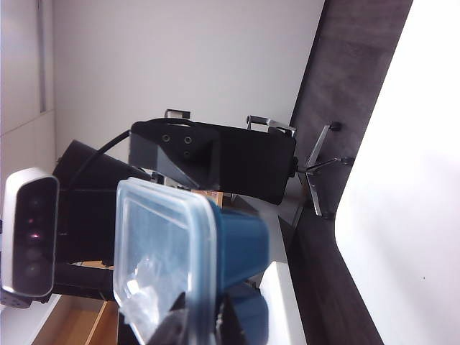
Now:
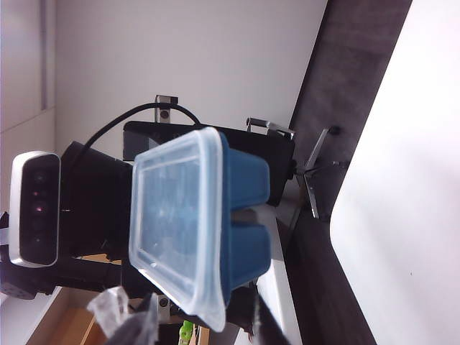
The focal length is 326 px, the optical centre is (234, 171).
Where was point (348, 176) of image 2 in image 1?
[352, 177]
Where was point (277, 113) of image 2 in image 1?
[278, 109]
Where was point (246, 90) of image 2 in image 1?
[245, 88]
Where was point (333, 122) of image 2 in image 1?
[334, 118]
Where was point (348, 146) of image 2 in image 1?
[351, 143]
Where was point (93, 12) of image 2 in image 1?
[90, 12]
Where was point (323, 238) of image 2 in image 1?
[327, 237]
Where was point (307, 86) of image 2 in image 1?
[308, 82]
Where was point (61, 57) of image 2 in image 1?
[59, 58]
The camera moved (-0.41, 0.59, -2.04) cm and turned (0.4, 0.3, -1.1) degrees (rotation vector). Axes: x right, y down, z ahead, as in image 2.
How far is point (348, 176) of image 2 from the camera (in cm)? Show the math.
Same point in image 1: (352, 177)
Lens distortion: small
Corrected for the turn = (352, 177) rotated by (-0.4, -0.3, 1.1) degrees = (350, 182)
Parallax in y = 182 - 176 = 6 px, too small to triangulate
Depth ≈ 48.5 cm
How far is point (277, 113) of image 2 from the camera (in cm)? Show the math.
Same point in image 1: (278, 109)
Lens distortion: small
Corrected for the turn = (278, 109) rotated by (-0.4, -0.3, 1.1) degrees = (277, 112)
Parallax in y = 112 - 113 = -1 px, too small to triangulate
Depth ≈ 352.2 cm
